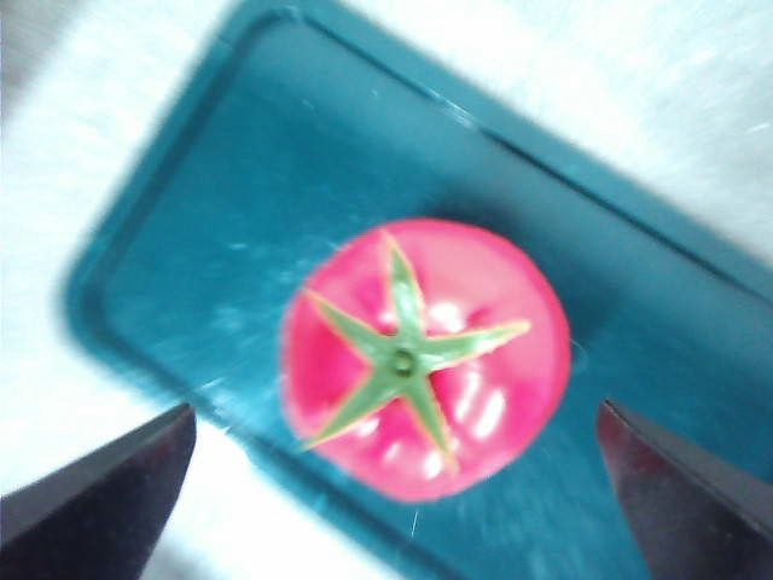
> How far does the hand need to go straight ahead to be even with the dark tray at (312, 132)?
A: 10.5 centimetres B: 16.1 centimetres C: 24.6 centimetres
A
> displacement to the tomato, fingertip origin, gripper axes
right 0.6 centimetres; up 1.4 centimetres; forward 1.3 centimetres
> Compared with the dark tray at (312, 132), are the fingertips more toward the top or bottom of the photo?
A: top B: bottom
B
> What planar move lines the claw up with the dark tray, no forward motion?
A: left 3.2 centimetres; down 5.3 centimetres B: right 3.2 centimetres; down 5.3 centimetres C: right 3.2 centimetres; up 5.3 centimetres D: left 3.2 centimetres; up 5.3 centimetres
D
